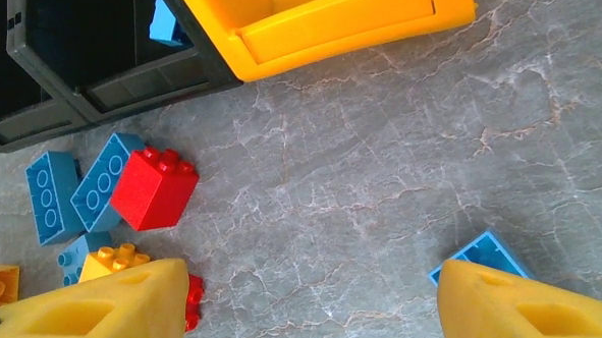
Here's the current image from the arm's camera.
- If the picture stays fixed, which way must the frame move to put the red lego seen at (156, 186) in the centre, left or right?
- Left.
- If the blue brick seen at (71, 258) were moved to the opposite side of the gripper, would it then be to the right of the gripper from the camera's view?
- Yes.
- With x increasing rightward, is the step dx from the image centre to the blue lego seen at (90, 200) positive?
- No.
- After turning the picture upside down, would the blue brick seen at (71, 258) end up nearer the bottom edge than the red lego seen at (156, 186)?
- No.
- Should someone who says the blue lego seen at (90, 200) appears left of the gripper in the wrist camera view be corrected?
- No.
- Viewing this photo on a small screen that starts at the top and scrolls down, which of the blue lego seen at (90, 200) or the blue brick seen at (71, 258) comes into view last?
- The blue brick.
